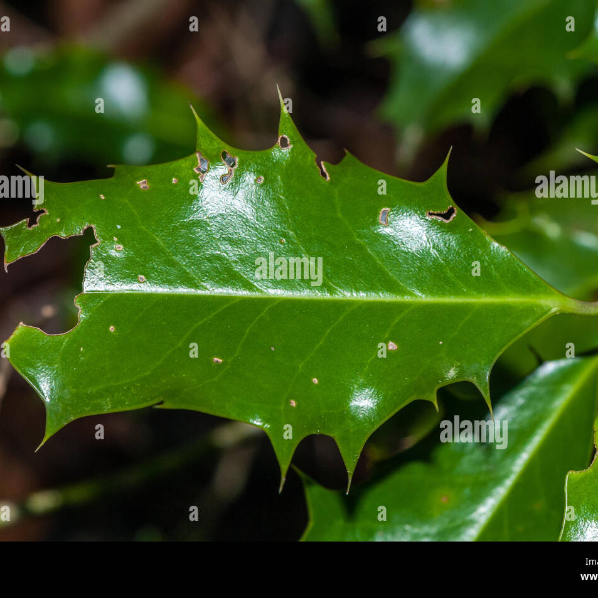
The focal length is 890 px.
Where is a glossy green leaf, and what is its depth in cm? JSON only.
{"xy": [258, 319], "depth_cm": 9.6}
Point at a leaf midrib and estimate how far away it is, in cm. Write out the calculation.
Location: (351, 299)
Edge pixels: (83, 292), (560, 302)
Apparent size = sqrt((560 - 83)^2 + (302 - 292)^2) = 477 px
Real size: about 5.2 cm
Distance from the camera = focal length * real size / apparent size = 890 * 5.2 / 477 = 9.7 cm
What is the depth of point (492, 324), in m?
0.096
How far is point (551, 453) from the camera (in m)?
0.107
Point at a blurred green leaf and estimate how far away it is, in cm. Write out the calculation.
Location: (479, 472)
Edge pixels: (305, 538), (595, 411)
Apparent size = sqrt((595 - 305)^2 + (538 - 411)^2) = 317 px
Real size: about 3.8 cm
Distance from the camera = focal length * real size / apparent size = 890 * 3.8 / 317 = 10.7 cm
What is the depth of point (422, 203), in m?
0.098
